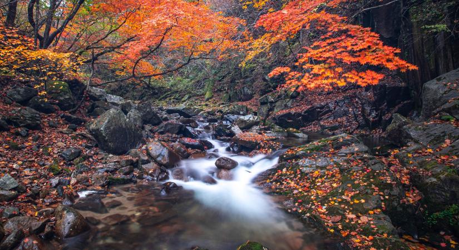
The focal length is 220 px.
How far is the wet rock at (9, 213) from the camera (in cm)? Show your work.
Edge pixels: (1, 212), (19, 212)
Real size ≈ 36.8 cm
Size in pixels = 19 − 1 = 18 px
Depth = focal length × real size ÷ size in pixels = 220 × 36.8 ÷ 18 = 449.8 cm
